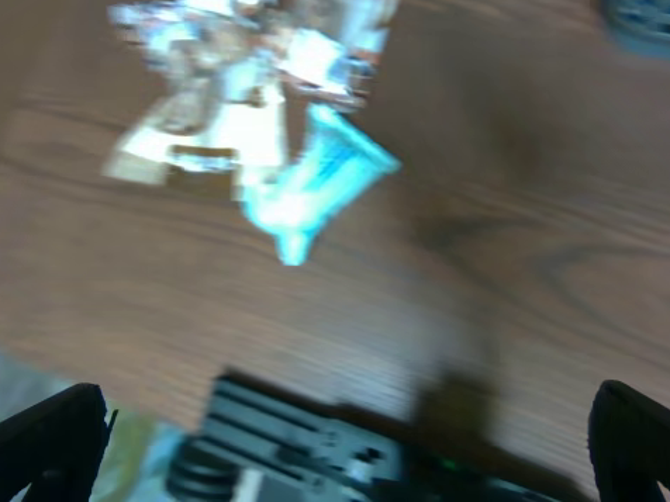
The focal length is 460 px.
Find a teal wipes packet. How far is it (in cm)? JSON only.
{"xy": [342, 163], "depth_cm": 38.7}
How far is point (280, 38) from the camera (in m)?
0.420
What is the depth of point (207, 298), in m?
0.434
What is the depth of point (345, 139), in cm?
39.4
